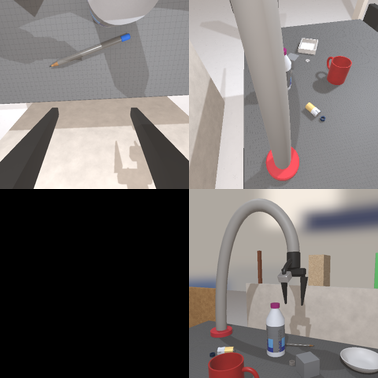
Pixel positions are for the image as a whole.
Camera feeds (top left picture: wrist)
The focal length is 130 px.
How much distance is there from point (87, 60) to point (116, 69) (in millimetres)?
56

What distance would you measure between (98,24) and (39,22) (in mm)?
95

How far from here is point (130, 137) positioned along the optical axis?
2.105 ft

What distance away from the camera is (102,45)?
0.217 meters

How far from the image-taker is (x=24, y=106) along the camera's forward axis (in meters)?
1.069

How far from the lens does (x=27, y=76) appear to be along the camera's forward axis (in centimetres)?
25.0

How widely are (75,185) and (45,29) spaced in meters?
0.485

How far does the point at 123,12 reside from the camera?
0.094 meters

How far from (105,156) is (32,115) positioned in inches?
22.10

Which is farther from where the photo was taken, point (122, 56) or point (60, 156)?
point (60, 156)

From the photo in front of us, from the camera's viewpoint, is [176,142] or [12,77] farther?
[176,142]

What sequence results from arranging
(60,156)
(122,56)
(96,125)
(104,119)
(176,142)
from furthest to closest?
1. (104,119)
2. (96,125)
3. (176,142)
4. (60,156)
5. (122,56)

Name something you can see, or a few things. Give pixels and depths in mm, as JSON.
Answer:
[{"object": "pen", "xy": [92, 50], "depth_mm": 221}]

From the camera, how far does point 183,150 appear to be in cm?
55.7

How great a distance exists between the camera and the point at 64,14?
8.12 inches

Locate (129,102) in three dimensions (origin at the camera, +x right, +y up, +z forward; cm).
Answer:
(25.2, -5.8, 94.6)

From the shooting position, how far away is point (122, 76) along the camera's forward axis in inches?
9.83

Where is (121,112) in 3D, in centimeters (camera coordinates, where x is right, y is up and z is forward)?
(17.1, -11.4, 84.0)
